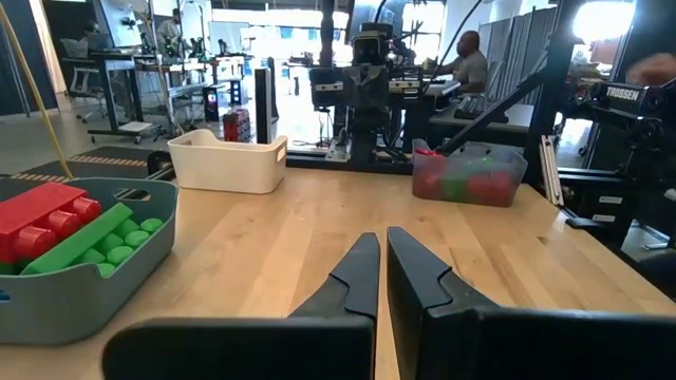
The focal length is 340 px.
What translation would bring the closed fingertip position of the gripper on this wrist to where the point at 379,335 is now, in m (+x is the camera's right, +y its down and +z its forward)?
(0.025, 0.107, 0.195)

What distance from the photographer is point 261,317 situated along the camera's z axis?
0.323 meters

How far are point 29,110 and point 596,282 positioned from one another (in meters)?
6.199

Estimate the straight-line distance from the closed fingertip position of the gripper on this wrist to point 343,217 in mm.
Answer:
423

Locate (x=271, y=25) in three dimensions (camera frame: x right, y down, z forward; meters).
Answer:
(-0.783, -1.912, 3.872)

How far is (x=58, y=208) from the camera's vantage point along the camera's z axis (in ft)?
1.062

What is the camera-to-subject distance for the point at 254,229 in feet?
1.584

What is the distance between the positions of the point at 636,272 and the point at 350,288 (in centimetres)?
51.2

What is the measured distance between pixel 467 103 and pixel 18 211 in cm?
116.9

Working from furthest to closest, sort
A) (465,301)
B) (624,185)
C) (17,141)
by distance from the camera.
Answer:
(17,141)
(624,185)
(465,301)

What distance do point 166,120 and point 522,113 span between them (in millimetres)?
4695

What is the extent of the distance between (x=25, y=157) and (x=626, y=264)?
4.447m

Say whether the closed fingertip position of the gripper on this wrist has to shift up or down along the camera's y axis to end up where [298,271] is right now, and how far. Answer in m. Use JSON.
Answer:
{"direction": "down", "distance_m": 0.070}

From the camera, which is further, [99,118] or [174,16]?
[99,118]

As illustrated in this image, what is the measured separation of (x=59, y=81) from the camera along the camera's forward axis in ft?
13.762

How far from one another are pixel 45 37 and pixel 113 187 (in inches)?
202.85

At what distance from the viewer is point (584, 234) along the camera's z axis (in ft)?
1.686

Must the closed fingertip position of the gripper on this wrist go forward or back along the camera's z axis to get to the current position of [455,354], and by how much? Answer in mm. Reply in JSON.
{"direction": "back", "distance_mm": 60}

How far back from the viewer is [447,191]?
0.606m

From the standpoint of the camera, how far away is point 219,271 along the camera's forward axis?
38.7cm

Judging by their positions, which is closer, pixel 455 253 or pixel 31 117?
pixel 455 253

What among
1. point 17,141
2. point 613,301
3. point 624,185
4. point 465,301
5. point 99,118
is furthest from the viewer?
point 99,118

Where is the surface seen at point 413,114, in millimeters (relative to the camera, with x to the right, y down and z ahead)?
(225, -246, 1059)

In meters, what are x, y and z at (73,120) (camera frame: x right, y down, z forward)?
(-3.584, -0.980, 4.536)

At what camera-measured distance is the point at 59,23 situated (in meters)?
3.710

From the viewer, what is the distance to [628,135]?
67.4cm

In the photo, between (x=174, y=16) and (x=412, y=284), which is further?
(x=174, y=16)
